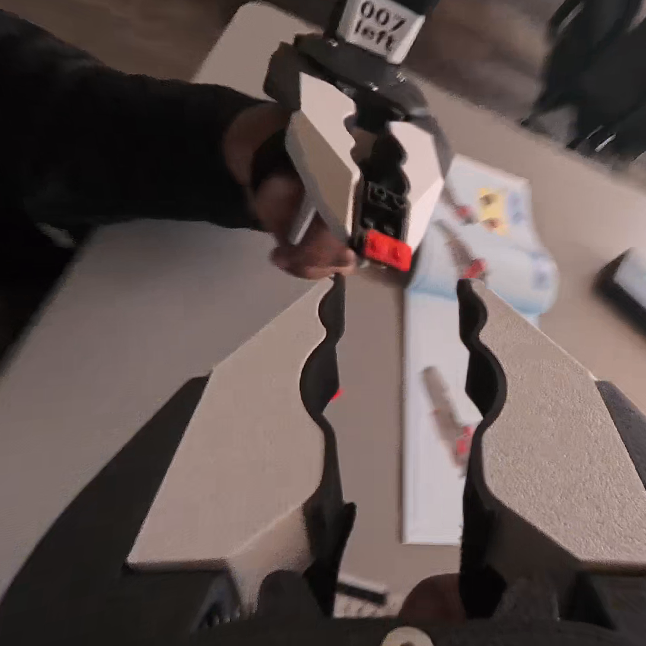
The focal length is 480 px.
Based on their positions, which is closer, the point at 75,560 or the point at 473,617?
the point at 75,560

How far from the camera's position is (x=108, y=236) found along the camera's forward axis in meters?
0.363

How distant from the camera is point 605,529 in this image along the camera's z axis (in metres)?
0.061

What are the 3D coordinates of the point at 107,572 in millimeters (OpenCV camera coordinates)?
(-26, 32, 67)

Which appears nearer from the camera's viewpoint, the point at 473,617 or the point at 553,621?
the point at 553,621

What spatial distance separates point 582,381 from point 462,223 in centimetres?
36.5

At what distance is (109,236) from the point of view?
36.3 cm

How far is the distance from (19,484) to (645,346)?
51.5 cm

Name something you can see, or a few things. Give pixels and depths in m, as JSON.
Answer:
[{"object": "grey desk", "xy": [85, 345], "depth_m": 0.326}]

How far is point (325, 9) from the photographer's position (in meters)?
1.823

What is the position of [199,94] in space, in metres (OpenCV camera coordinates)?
(-0.070, -0.140, 0.313)

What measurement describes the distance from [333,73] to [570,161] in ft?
1.431

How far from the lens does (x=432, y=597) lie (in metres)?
0.278

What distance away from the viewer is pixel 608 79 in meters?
1.155

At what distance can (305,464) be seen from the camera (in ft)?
0.255

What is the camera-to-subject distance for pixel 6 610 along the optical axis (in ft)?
0.212

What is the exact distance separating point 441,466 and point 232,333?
177mm
